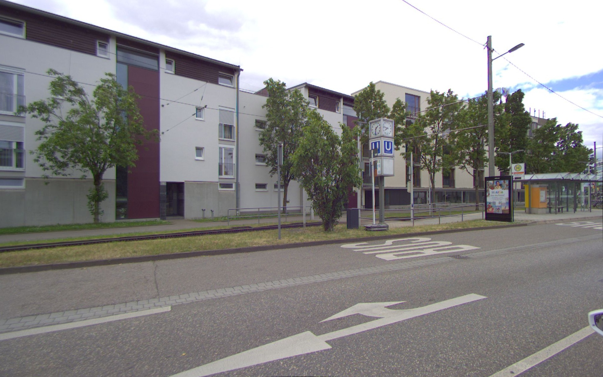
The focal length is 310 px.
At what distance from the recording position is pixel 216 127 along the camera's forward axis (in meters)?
22.7

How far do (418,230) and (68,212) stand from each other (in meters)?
18.2

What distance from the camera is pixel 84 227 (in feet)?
48.9

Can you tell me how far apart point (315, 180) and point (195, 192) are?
43.0 feet

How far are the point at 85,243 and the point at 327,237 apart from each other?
24.0 feet

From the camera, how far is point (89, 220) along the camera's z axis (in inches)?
698

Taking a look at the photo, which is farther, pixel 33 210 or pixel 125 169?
pixel 125 169

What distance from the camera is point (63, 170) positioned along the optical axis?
17.1 m

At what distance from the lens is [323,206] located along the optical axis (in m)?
11.2

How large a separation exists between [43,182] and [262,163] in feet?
46.4

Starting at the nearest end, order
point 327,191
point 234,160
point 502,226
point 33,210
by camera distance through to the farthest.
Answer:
1. point 327,191
2. point 502,226
3. point 33,210
4. point 234,160

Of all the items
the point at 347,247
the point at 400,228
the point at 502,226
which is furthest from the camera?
the point at 502,226

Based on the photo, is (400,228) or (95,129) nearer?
(400,228)

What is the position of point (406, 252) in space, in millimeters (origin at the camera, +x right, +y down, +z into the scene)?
(2801, 1608, 8452)

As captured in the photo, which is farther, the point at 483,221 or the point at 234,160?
the point at 234,160

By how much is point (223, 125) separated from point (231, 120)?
28.5 inches

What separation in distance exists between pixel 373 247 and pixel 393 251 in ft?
2.38

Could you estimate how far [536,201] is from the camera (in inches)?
844

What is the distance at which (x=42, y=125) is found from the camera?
16.5 meters

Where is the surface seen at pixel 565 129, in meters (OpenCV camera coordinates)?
(34.16, -7.71, 40.31)

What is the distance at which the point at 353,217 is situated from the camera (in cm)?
1329

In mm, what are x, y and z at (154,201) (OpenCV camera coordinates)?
(-9652, 664, 19996)

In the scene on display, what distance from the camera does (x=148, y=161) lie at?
1983cm
